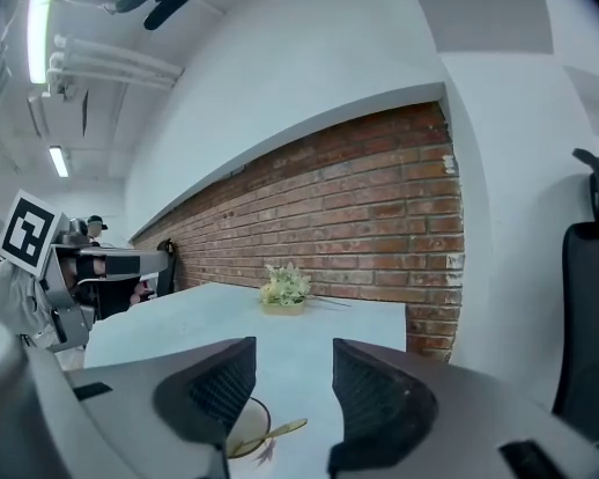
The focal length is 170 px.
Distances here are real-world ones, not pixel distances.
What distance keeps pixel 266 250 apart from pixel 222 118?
747 mm

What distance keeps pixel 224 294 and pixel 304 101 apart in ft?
3.09

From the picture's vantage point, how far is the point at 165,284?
1326mm

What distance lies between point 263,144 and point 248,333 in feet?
2.32

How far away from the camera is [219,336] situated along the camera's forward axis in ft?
1.46

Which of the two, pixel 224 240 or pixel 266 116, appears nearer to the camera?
pixel 266 116

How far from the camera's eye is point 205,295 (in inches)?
33.77

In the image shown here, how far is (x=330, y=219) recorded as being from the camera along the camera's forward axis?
0.67 meters

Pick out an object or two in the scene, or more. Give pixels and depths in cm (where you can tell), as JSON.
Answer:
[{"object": "brick wall", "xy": [365, 211], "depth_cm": 59.6}, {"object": "plant", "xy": [286, 286], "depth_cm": 59.2}, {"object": "cup", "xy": [248, 429]}]

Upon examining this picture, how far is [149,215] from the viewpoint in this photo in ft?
5.37

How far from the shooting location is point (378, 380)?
2.33 inches

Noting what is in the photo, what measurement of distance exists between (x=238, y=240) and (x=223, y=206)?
249 millimetres

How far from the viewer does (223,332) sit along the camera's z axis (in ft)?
1.54

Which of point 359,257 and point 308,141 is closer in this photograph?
point 359,257

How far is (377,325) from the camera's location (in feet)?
1.43

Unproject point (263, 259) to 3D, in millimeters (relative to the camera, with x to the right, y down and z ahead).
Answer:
(-187, 103, 878)

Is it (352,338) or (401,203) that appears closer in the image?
(352,338)

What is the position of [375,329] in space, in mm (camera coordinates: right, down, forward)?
(209, 242, 421)
